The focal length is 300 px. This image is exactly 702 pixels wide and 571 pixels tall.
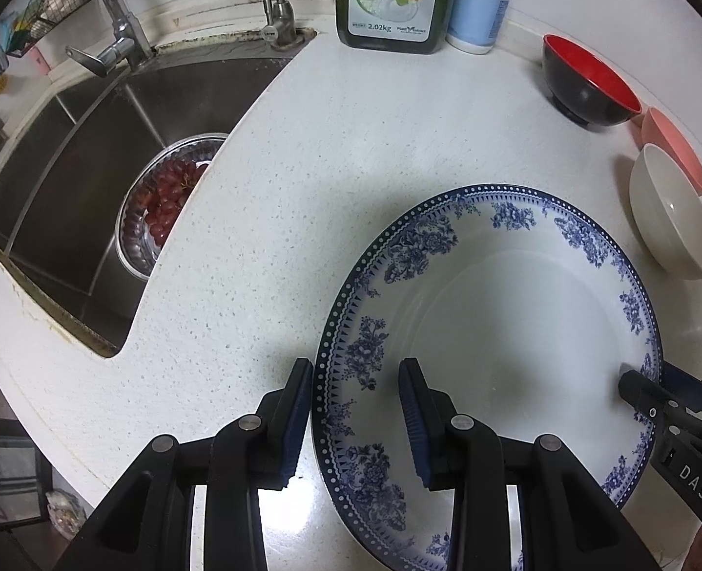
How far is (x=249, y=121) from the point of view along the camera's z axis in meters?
0.192

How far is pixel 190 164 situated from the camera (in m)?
0.347

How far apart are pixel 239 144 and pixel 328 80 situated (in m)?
0.096

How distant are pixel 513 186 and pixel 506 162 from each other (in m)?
0.056

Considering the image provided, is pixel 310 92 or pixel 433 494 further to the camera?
pixel 310 92

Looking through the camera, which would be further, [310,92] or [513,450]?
[310,92]

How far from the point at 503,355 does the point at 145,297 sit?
0.664 ft

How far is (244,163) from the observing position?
6.99 inches

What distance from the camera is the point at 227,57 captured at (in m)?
0.259

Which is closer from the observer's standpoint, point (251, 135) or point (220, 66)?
point (251, 135)

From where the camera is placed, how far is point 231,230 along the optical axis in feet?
0.528

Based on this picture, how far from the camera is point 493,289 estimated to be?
0.144m

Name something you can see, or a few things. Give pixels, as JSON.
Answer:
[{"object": "green dish-soap bottle", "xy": [389, 2]}, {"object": "pink bowl", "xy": [673, 143]}, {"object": "pale blue bottle", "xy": [483, 7]}, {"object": "cream bowl", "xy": [673, 216]}, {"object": "tap", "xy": [120, 31]}, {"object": "steel sink", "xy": [82, 164]}]

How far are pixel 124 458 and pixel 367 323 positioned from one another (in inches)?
6.44

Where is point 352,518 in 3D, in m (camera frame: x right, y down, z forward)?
(0.000, 0.089, 0.089)

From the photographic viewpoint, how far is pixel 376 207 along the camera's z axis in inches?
6.49

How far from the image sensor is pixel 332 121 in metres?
0.189

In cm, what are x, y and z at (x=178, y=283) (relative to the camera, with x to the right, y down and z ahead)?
(-9.8, -0.1, 15.1)
